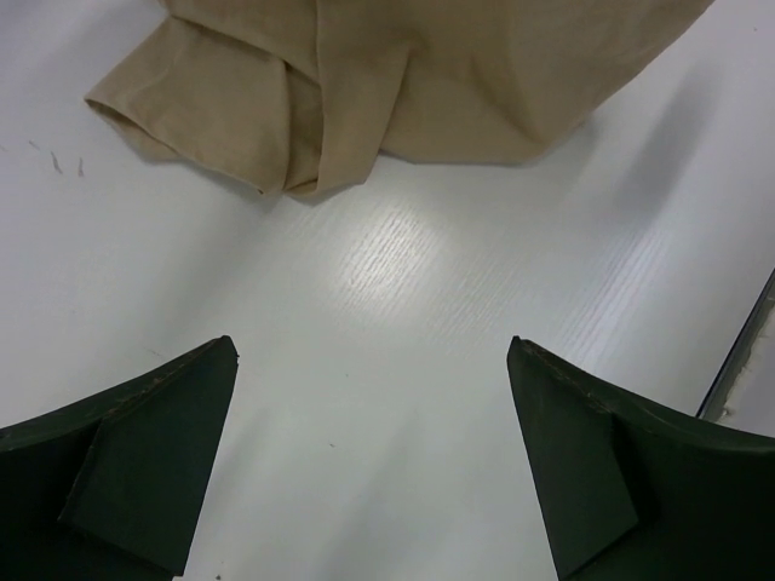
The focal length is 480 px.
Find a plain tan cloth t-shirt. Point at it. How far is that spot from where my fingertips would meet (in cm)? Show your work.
Where the fingertips would meet: at (370, 350), depth ≈ 14.9 cm
Plain tan cloth t-shirt: at (283, 96), depth ≈ 32.2 cm
Ahead = object depth - fingertip depth = 32.2 - 14.9 = 17.3 cm
Right of the fingertips ≈ -6.7 cm
Down from the fingertips ≈ -15.1 cm
Total distance = √(ahead² + right² + down²) = √(17.3² + (-6.7)² + (-15.1)²) = 23.9 cm
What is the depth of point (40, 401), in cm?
30.6
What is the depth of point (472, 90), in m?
0.347
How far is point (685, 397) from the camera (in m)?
0.350
